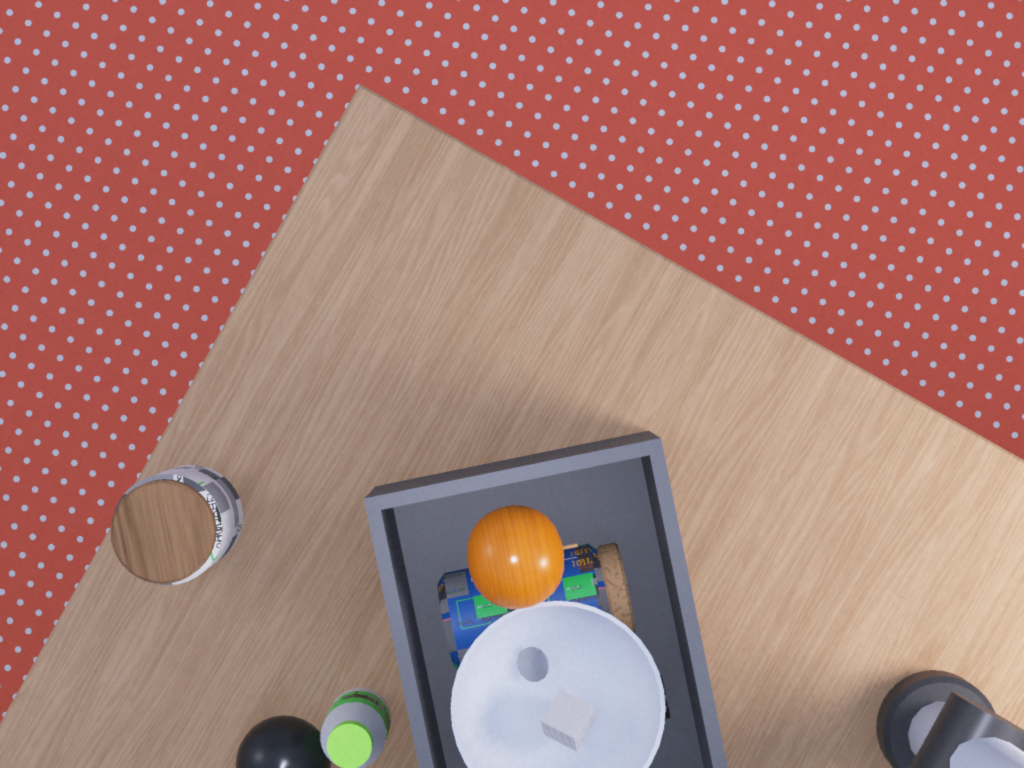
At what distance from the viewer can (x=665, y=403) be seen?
1486 mm

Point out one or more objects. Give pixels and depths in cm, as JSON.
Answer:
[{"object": "jar", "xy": [176, 524], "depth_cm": 135.6}, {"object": "bowl", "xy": [578, 669], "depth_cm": 142.1}]

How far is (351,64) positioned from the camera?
7.607ft

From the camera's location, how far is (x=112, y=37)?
2318mm

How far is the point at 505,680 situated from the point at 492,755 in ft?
0.169

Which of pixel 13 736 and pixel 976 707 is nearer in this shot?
pixel 976 707

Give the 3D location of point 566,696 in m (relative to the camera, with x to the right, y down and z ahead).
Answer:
(0.037, 0.210, 1.395)

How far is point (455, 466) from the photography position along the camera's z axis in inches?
58.54

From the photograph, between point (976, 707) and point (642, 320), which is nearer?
point (976, 707)

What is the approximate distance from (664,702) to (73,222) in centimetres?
117.6

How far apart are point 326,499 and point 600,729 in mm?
256

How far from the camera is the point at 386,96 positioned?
2319 millimetres

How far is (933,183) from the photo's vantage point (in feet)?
7.617

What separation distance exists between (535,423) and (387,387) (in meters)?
0.109

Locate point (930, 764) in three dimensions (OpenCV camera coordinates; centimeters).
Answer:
(27.3, 24.8, 135.4)

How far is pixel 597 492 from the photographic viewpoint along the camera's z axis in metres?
1.484

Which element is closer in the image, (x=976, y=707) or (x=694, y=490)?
(x=976, y=707)

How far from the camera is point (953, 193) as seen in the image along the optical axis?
7.618ft
